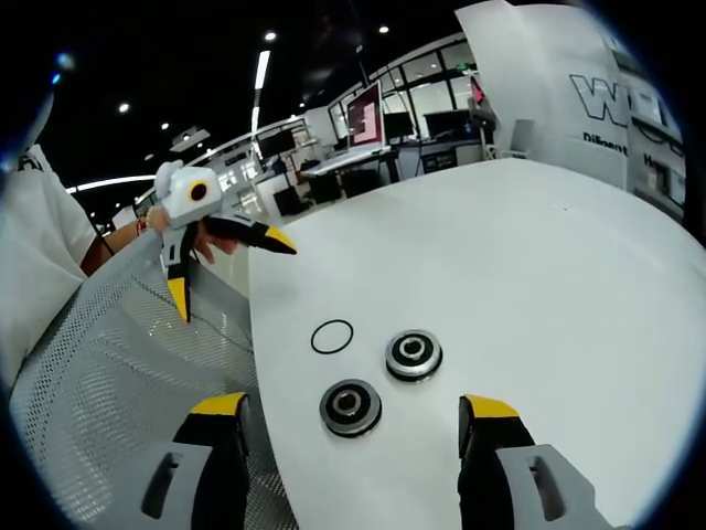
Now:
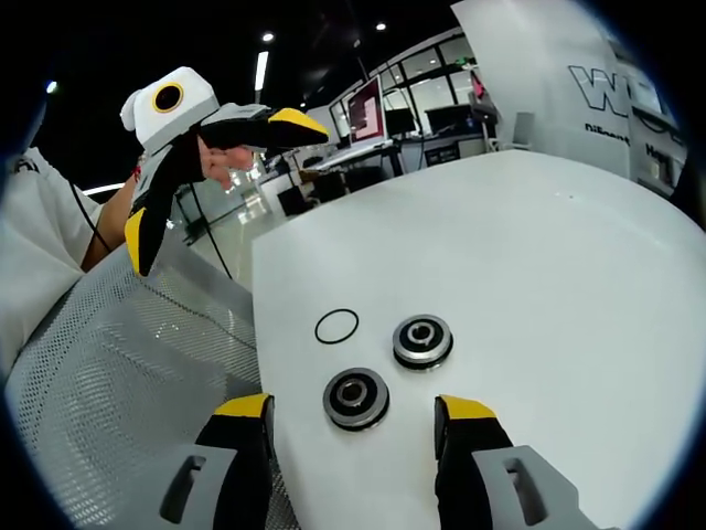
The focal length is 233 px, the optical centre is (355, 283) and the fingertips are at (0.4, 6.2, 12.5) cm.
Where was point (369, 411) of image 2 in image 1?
[363, 420]
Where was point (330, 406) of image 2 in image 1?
[326, 415]
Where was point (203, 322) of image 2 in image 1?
[195, 322]
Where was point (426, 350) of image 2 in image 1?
[417, 364]
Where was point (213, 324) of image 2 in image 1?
[204, 322]
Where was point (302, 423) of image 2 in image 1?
[300, 430]
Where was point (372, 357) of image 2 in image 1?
[366, 368]
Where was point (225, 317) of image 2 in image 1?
[218, 318]
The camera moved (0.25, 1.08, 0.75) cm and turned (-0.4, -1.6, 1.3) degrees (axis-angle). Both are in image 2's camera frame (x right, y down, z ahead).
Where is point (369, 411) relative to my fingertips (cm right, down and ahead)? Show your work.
In image 1: (363, 420)
Lens distortion: too large to triangulate
Estimated depth ≈ 12.4 cm
Right of the camera ≈ 0.9 cm
Down from the camera ≈ 7.6 cm
Offset = (right, down, depth) − fingertips = (0.9, 7.6, 12.4) − (0.4, 6.2, 12.5) = (0.5, 1.4, -0.1) cm
Would the fingertips close on that exact spot? maybe
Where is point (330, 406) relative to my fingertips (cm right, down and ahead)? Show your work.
In image 1: (326, 415)
Lens distortion: too large to triangulate
Estimated depth ≈ 13.3 cm
Right of the camera ≈ -1.6 cm
Down from the camera ≈ 7.8 cm
Offset = (right, down, depth) − fingertips = (-1.6, 7.8, 13.3) − (0.4, 6.2, 12.5) = (-2.0, 1.6, 0.8) cm
Would the fingertips close on that exact spot? maybe
